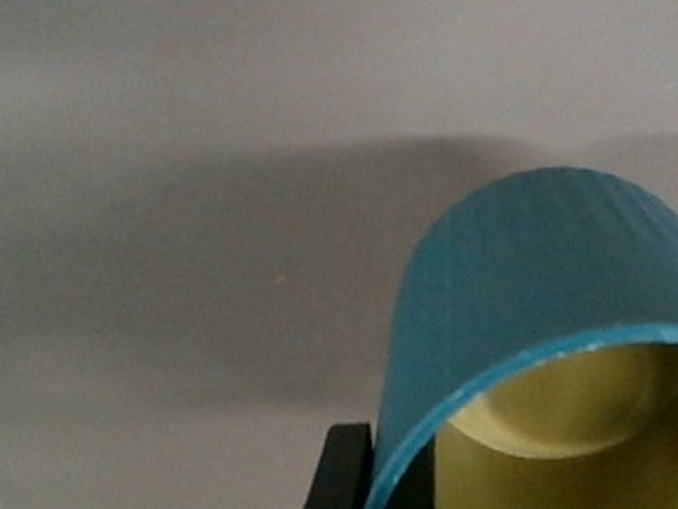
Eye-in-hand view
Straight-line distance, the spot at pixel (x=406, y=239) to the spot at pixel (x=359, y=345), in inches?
approximately 1.5 inches
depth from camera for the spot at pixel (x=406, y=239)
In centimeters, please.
approximately 28.1 centimeters
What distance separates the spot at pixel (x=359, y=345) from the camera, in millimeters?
approximately 295 millimeters
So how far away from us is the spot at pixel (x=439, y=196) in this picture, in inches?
approximately 10.8 inches
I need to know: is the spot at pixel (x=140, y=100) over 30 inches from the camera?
no
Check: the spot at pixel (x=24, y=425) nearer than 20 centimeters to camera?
no
